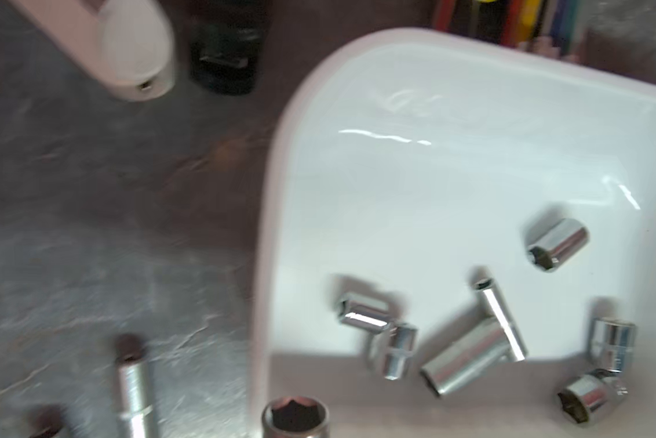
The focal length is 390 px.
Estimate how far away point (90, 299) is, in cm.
17.3
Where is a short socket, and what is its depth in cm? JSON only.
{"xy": [593, 393], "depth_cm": 22.2}
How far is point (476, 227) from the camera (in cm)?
20.8
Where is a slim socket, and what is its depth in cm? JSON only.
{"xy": [565, 239], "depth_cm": 21.5}
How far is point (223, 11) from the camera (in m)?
0.130
